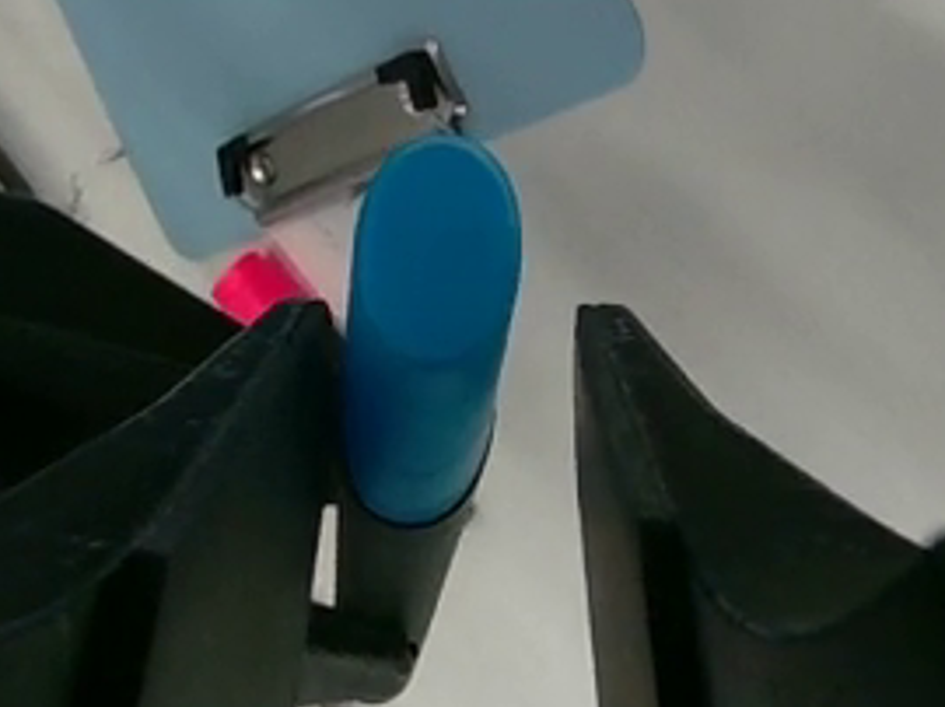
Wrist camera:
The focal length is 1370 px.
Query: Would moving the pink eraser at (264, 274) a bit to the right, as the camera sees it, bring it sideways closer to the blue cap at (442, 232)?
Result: yes
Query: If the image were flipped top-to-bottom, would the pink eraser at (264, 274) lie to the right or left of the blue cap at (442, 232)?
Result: left
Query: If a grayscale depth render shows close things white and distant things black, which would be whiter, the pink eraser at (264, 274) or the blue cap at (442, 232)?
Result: the blue cap
